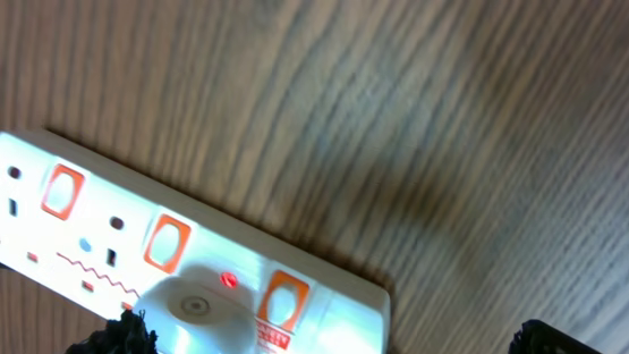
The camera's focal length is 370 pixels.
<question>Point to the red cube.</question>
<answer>Can't see any red cube</answer>
<question>For the next grasp on the red light @ column 228, row 278, shift left or shift right?</question>
<answer>Left</answer>
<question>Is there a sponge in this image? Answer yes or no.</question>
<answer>No</answer>
